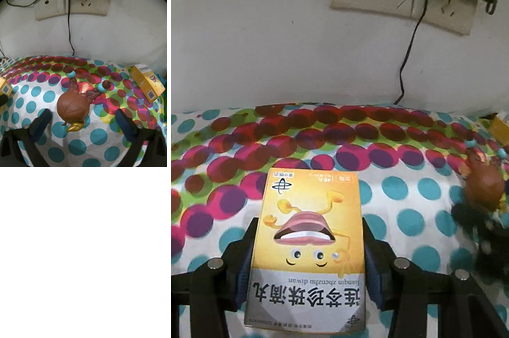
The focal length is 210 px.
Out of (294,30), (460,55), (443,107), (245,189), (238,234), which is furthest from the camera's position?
(443,107)

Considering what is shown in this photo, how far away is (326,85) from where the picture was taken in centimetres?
24.6

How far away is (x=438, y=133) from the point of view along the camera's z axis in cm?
23.9

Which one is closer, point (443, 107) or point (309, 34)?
point (309, 34)

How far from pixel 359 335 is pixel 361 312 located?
56mm

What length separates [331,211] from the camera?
10.3cm

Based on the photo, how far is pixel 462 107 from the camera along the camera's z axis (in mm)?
286

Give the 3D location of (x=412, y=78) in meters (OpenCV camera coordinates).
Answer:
(0.097, -0.116, 0.247)

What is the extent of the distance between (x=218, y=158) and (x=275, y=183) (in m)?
0.105

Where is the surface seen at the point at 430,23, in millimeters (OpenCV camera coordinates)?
(113, -164, 186)

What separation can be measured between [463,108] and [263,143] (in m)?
0.298

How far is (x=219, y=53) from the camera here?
0.622ft

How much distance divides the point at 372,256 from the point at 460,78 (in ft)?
0.923

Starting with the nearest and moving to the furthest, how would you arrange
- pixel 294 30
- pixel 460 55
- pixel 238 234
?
1. pixel 238 234
2. pixel 294 30
3. pixel 460 55

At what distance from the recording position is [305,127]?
0.716 feet

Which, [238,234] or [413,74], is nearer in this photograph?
[238,234]

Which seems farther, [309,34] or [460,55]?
[460,55]

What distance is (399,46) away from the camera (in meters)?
0.212

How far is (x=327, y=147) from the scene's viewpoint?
20.2cm

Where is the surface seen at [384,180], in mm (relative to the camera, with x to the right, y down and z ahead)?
(40, 10, 185)

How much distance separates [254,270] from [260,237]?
0.055ft

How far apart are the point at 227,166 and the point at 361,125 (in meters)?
0.144

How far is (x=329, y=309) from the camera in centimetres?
7.2
